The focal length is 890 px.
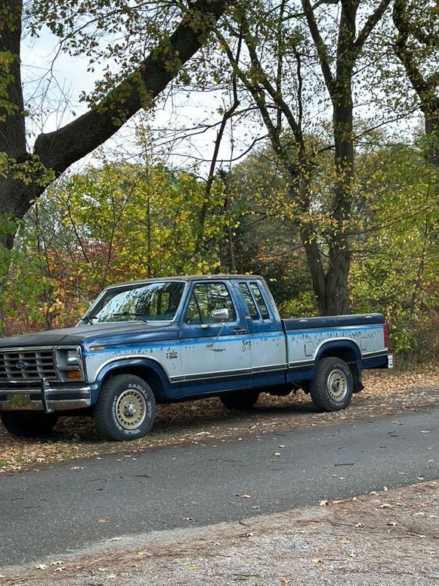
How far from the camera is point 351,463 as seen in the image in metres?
8.98

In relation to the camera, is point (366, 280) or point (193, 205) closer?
point (193, 205)

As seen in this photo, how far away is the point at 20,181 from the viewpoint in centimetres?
1396

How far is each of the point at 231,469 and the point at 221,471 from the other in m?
0.14

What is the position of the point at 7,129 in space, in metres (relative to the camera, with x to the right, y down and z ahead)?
(-3.33, -2.57, 14.13)

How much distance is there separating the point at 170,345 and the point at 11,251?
2372 millimetres

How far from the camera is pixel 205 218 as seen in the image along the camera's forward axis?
54.9 ft

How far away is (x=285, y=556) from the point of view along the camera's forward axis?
5.64 metres

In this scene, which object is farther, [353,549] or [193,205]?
[193,205]

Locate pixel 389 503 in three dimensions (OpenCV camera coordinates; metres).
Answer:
(1.36, 1.69, 7.13)

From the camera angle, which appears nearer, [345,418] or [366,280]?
[345,418]

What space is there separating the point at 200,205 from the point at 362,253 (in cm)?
610

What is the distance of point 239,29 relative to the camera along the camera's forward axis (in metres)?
17.7

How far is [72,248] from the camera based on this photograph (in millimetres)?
16226

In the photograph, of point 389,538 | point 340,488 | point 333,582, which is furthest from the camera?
point 340,488

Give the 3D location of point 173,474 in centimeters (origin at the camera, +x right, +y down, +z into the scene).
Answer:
(-44, 174, 856)

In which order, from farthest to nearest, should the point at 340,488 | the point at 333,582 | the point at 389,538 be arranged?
the point at 340,488
the point at 389,538
the point at 333,582

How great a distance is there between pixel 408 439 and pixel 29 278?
5230 mm

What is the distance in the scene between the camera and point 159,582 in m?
5.15

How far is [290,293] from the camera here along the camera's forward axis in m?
23.8

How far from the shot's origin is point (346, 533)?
20.4 ft

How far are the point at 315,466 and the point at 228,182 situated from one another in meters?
10.7

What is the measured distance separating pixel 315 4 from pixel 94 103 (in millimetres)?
7994
